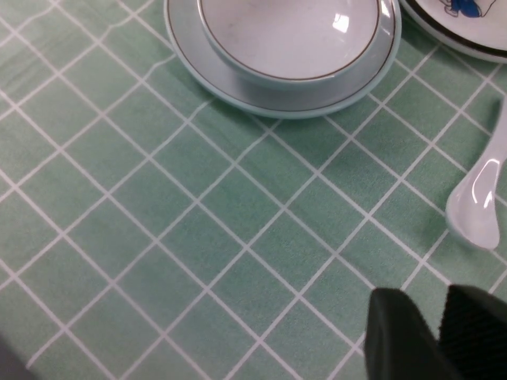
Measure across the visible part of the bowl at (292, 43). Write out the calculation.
True size ≈ 11.2 cm
Edge pixels: (210, 44), (371, 44)
Size in pixels = 371 − 210 = 161 px
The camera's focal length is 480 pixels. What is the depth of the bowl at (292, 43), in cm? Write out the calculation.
Depth = focal length × true size ÷ size in pixels = 480 × 11.2 ÷ 161 = 33.4 cm
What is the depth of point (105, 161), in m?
0.34
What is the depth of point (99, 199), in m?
0.33
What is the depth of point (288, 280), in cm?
32.5
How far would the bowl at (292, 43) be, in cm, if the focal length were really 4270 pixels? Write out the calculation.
Depth = focal length × true size ÷ size in pixels = 4270 × 11.2 ÷ 161 = 297.0 cm
